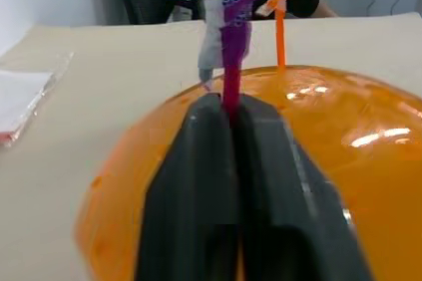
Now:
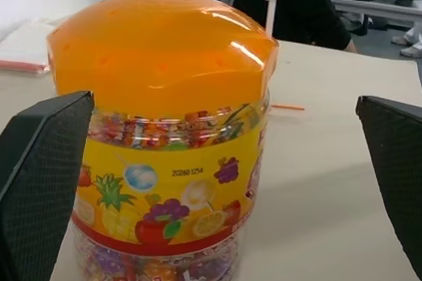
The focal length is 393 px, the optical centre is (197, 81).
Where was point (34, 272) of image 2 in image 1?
on the gripper
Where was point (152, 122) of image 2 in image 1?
out of view
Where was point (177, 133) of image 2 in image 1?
out of view
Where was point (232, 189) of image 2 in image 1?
out of view
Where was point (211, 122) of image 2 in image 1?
out of view
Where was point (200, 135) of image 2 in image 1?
out of view
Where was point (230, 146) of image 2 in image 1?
out of view
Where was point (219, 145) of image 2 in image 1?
out of view
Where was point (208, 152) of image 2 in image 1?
out of view
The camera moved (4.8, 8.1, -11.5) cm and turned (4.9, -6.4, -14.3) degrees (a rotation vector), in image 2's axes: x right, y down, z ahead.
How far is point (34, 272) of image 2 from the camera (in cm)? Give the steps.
Same point in image 1: it moves with the camera, so can't triangulate
Estimated depth ≈ 6.6 cm
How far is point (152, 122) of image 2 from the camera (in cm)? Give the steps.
Same point in image 1: out of view, so can't triangulate
Estimated depth ≈ 18.8 cm
